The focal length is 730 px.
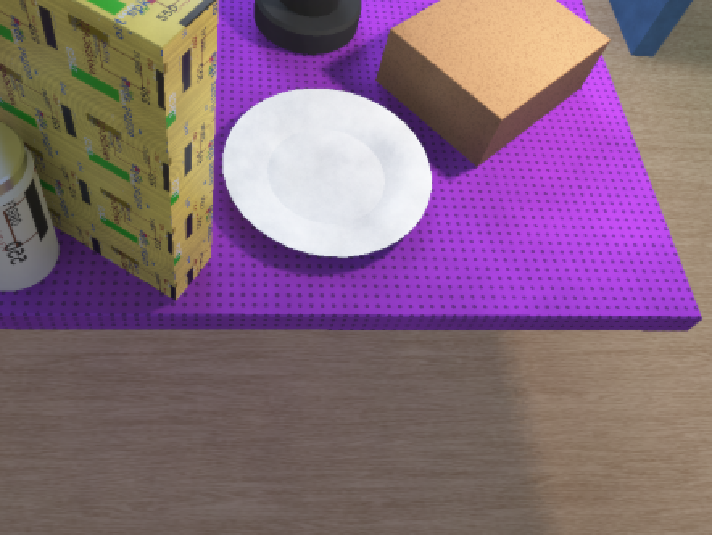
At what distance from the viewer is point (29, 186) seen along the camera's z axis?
20.40 inches

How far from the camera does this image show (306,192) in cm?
70.4

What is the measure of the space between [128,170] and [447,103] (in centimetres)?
36.5

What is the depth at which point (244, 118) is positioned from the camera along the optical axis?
0.719 meters

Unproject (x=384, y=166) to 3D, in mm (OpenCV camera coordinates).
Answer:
(28, -102, 736)

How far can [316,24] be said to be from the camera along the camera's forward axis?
2.558 ft

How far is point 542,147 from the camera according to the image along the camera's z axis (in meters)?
0.794

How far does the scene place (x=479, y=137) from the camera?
0.736 m

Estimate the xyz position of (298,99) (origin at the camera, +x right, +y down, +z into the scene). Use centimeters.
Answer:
(-5.9, -17.5, 74.8)

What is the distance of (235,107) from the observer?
2.451 ft

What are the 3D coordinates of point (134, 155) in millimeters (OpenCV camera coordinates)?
(-147, -74, 475)

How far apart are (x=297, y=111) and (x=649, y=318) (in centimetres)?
39.7

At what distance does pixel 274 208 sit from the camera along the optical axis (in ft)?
2.237

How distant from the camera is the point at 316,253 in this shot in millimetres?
655
